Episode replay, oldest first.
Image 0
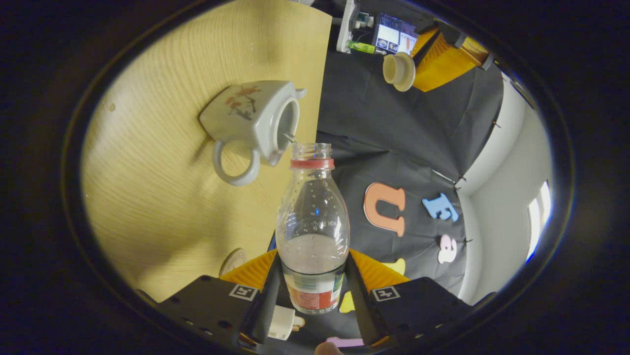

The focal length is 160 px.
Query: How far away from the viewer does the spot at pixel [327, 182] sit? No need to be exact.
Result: 11 centimeters.
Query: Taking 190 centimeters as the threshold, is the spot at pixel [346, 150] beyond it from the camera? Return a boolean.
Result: False
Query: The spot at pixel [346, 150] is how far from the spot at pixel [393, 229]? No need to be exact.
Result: 49 centimeters.
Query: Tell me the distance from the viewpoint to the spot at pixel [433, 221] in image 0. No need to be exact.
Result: 66 centimeters.
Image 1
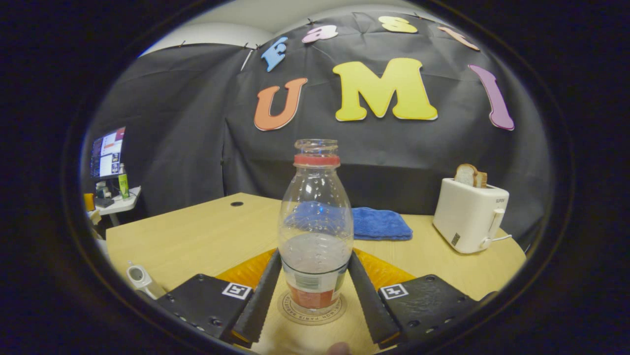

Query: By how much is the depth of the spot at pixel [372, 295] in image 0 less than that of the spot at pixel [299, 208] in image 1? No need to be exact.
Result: 4 centimeters.
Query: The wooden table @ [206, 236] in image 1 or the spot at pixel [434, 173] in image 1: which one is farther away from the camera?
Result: The spot at pixel [434, 173] in image 1.
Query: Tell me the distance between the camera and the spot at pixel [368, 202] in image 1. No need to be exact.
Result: 56 centimeters.
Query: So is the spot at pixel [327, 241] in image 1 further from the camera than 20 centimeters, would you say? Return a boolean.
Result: False
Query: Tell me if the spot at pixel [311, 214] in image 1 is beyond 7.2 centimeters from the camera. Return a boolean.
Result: True
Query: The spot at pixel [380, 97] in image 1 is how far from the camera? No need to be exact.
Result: 45 centimeters.
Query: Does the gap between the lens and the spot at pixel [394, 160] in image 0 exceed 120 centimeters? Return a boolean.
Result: False
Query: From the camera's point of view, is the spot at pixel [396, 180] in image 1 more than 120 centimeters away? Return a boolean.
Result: False
